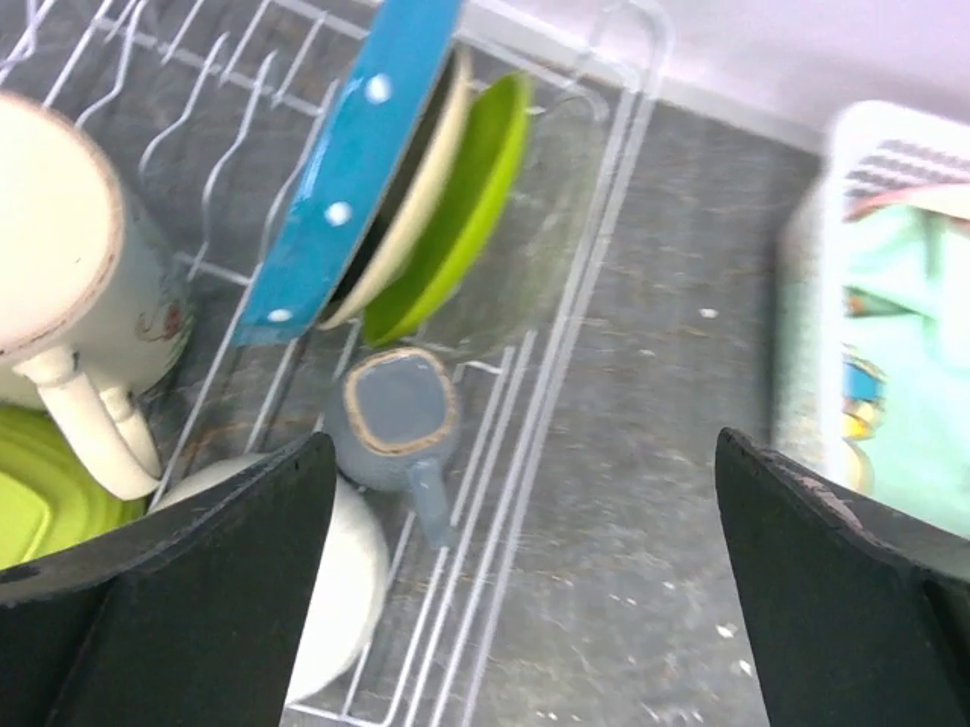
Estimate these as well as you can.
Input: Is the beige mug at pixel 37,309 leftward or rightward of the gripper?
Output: left
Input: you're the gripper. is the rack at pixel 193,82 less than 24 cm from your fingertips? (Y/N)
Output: N
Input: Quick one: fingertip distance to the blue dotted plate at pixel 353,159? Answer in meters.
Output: approximately 0.120 m
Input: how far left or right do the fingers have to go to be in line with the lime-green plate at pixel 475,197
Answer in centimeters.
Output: left 2.0 cm
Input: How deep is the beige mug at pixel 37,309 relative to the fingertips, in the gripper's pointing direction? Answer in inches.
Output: approximately 2.9 in
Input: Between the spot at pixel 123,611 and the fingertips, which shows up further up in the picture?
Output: the fingertips
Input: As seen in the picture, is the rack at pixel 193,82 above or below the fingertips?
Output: above
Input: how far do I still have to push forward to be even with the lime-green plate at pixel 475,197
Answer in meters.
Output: approximately 0.140 m
